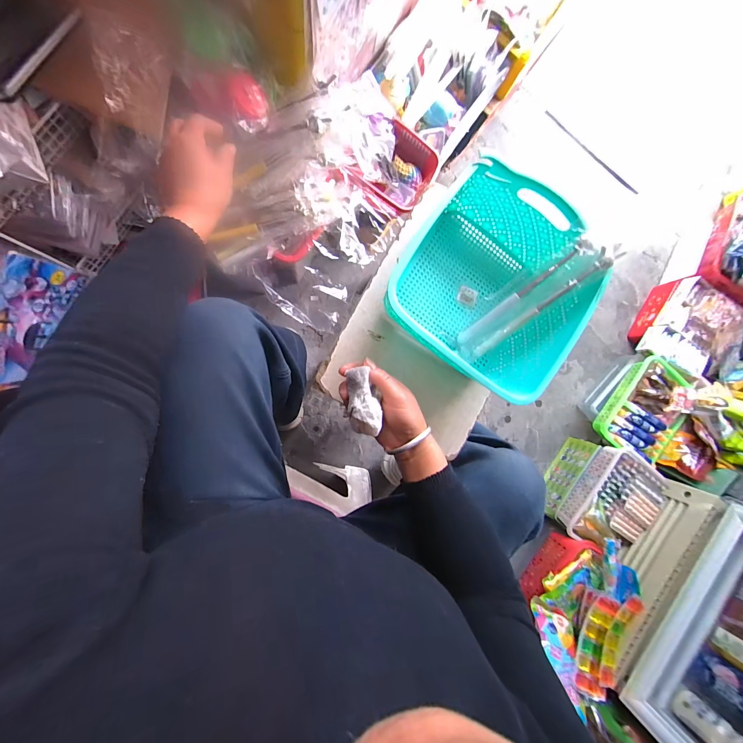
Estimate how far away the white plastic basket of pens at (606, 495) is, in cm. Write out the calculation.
Edge pixels: (546, 497), (667, 496)
Real size ≈ 32.0 cm
Apparent size = √((667 − 546)² + (497 − 496)²) = 121 px
Focal length ≈ 320 px
Distance from the camera = focal length × real size ÷ apparent size = 320 × 32.0 ÷ 121 = 84.6 cm
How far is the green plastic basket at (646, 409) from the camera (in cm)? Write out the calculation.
Edge pixels: (670, 363), (614, 447)
Real size ≈ 28.5 cm
Apparent size = √((670 − 614)² + (447 − 363)²) = 101 px
Distance from the camera = focal length × real size ÷ apparent size = 320 × 28.5 ÷ 101 = 90.3 cm
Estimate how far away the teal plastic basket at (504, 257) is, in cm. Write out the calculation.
Edge pixels: (561, 197), (442, 361)
Real size ≈ 25.5 cm
Apparent size = √((561 − 442)² + (361 − 197)²) = 203 px
Distance from the camera = focal length × real size ÷ apparent size = 320 × 25.5 ÷ 203 = 40.2 cm
